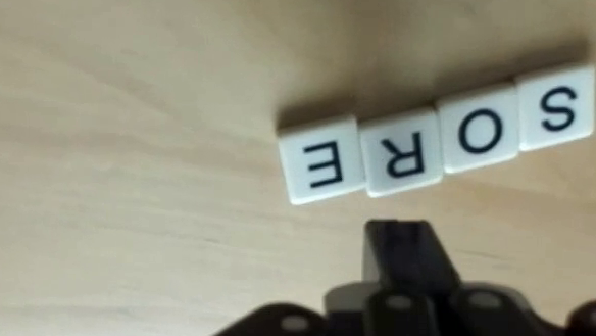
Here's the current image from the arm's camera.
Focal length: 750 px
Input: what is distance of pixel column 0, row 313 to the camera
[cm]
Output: 18.2
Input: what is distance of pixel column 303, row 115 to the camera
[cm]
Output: 17.2
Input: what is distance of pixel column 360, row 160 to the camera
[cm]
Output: 17.6
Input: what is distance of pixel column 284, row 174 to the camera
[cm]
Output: 17.8
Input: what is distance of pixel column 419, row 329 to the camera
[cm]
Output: 11.9
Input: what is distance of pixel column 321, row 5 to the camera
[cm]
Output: 16.0
